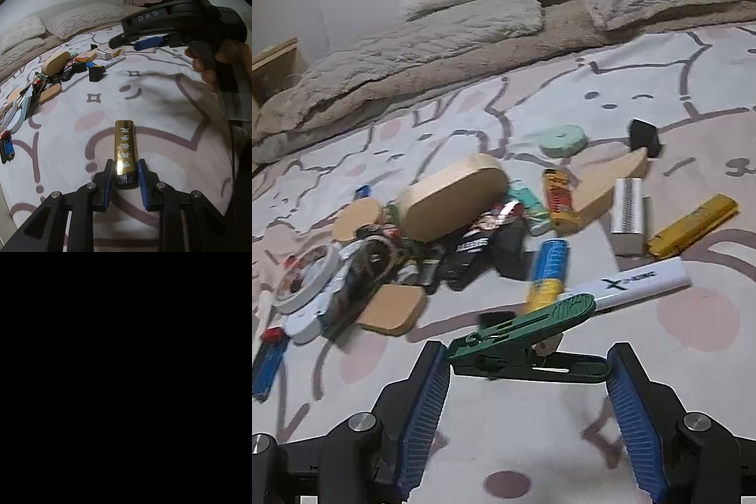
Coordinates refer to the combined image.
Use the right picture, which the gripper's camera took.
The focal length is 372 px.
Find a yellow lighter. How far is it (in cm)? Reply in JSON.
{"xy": [695, 217], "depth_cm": 23.3}
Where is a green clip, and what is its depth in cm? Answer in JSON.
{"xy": [526, 343], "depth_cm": 10.3}
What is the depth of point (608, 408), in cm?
16.5
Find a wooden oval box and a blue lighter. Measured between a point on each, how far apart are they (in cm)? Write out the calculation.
Wooden oval box: pixel (454, 195), depth: about 27.3 cm
Blue lighter: pixel (265, 367), depth: about 26.7 cm
Gap across the image: about 23.8 cm
Depth gap = 27.3 - 26.7 = 0.6 cm
Straight-line distance = sqrt(gap across the image^2 + depth gap^2) = sqrt(23.8^2 + 0.6^2) = 23.8 cm
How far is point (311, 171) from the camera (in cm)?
61.2
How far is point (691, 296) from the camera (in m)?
0.195
